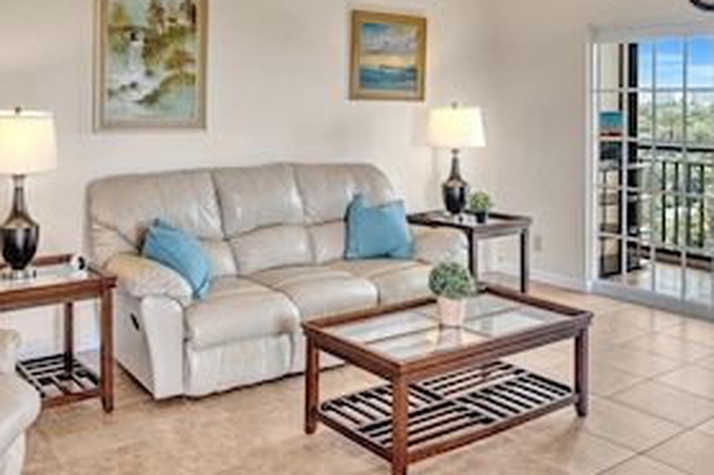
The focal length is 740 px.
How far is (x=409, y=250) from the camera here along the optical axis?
468 cm

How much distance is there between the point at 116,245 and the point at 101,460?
121cm

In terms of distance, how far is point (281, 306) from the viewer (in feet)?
12.2

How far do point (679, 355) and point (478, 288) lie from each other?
1348 millimetres

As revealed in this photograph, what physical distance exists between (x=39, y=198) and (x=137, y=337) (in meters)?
0.93

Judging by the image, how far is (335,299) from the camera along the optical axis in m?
3.92

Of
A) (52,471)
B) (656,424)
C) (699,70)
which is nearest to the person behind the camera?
(52,471)

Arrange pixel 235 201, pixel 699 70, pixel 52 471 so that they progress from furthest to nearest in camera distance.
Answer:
pixel 699 70, pixel 235 201, pixel 52 471

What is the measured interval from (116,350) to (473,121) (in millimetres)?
2907

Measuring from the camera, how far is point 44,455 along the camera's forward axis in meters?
2.94

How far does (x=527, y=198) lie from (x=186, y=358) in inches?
134

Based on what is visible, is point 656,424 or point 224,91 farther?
point 224,91

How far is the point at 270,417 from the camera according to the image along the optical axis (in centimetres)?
345

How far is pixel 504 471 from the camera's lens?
3.13m

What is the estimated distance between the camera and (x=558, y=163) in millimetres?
5809

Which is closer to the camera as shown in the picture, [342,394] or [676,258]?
[342,394]

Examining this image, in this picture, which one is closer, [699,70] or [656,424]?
[656,424]

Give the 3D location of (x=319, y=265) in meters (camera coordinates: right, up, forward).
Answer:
(-0.24, -0.14, 4.41)

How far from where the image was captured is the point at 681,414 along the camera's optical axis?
12.3ft

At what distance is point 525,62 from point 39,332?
4055 mm

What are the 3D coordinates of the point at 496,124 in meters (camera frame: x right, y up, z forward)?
(1.08, 0.93, 6.13)

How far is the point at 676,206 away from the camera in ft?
17.7

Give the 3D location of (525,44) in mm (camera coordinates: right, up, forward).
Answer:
(1270, 1517, 5873)
